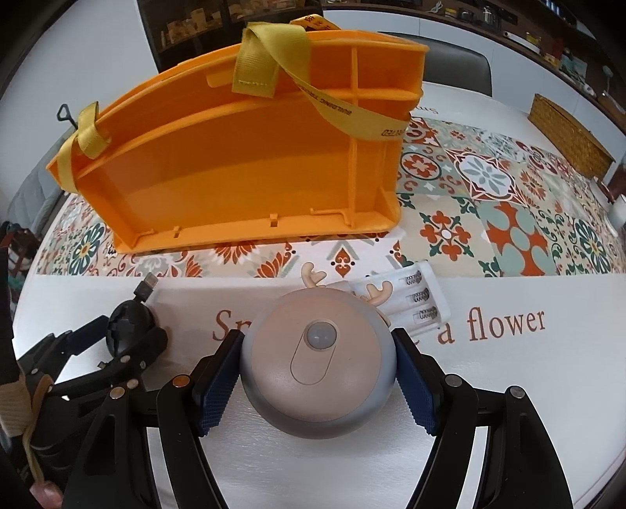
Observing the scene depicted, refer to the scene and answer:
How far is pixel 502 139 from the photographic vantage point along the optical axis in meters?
0.284

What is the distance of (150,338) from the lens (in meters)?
0.145

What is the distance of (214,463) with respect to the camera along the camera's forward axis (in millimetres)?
112

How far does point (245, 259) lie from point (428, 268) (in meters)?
0.141

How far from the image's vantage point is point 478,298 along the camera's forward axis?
0.156 metres

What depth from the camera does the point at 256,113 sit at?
0.345 feet

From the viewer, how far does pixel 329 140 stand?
0.127 m

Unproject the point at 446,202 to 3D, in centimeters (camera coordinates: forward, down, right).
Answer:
(20.7, -6.7, 12.8)

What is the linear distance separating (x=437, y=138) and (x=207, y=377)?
36.6cm

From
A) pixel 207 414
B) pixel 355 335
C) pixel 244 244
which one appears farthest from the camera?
pixel 244 244

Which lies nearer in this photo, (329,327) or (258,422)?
(329,327)

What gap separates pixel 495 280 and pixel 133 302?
301 millimetres

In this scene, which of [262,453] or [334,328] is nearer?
[334,328]

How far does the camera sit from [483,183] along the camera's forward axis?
8.73 inches

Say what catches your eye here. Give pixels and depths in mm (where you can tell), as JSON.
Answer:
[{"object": "reel", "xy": [127, 325], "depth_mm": 142}, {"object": "patterned runner", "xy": [489, 219], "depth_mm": 193}, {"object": "round pink-grey sensor light", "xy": [317, 364], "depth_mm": 90}, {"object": "white battery holder", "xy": [411, 298], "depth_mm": 154}, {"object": "wicker box", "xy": [571, 141]}]

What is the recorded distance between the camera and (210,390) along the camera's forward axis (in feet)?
0.235

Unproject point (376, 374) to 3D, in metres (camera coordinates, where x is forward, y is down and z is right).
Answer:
(0.088, 0.042, 0.024)

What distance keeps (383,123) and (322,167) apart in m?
0.055
